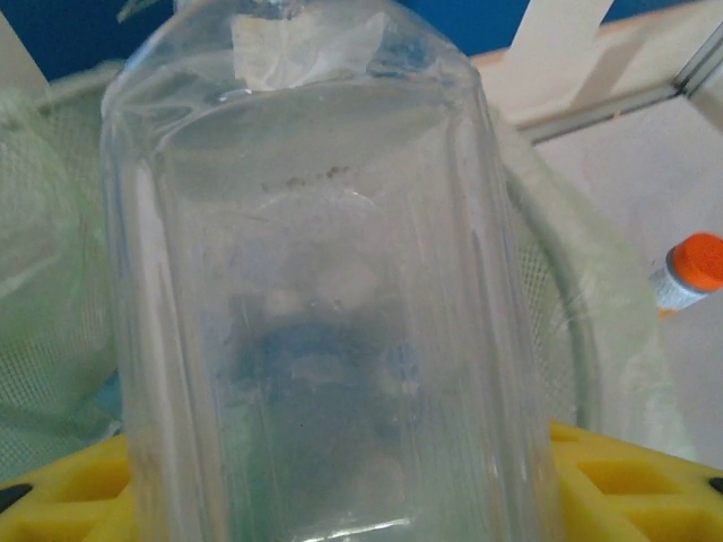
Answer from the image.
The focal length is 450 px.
further back: the spot at pixel <89, 47> or the spot at pixel <58, 344>: the spot at pixel <89, 47>
camera-to-spot at pixel <81, 125> distance: 7.7 inches
greater camera distance (the spot at pixel <589, 233>, the spot at pixel <698, 29>): the spot at pixel <698, 29>
